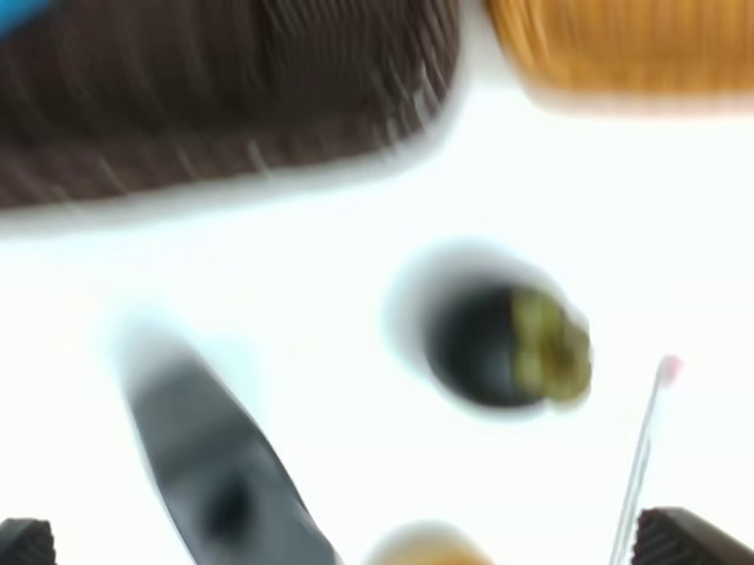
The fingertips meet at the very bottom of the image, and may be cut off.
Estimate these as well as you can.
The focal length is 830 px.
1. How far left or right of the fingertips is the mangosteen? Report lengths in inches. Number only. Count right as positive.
+2.6
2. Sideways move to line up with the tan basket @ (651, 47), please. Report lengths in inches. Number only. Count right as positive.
+5.2
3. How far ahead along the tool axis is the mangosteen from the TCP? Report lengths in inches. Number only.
7.2
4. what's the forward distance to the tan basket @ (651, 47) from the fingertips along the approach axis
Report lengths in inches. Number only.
10.2
